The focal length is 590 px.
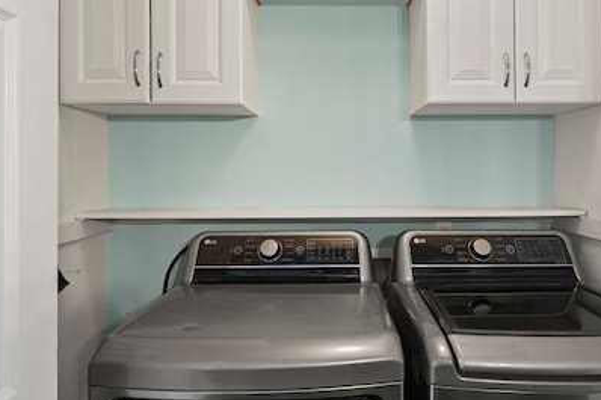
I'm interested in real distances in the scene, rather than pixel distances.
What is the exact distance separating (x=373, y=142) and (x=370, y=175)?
12 centimetres

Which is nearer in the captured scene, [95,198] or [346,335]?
[346,335]

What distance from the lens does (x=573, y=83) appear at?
5.58 ft

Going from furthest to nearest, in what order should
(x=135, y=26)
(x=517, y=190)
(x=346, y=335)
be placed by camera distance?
1. (x=517, y=190)
2. (x=135, y=26)
3. (x=346, y=335)

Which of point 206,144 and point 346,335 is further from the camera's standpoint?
point 206,144

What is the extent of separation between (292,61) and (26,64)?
1.30m

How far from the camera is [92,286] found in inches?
77.8

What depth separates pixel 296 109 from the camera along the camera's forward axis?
83.0 inches

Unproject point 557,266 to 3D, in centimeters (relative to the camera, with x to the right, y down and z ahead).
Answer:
(81, 21, 180)

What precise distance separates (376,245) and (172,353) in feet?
3.44

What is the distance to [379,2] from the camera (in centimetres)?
208

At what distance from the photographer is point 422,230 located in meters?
1.93

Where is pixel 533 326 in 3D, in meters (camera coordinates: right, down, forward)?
(0.55, 0.30, 1.35)

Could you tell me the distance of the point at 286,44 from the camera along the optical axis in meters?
2.10

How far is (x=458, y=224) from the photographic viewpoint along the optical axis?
83.0 inches

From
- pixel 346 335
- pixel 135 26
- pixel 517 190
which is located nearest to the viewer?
pixel 346 335

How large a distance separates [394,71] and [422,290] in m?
0.82

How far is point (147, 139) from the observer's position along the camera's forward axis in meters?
2.13

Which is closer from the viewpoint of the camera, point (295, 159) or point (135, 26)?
point (135, 26)

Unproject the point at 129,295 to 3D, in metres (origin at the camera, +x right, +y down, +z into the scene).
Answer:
(-0.61, 0.34, 2.13)

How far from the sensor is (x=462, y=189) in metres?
2.08

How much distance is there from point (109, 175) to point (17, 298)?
1326mm

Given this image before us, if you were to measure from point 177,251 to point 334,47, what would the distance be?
91 cm
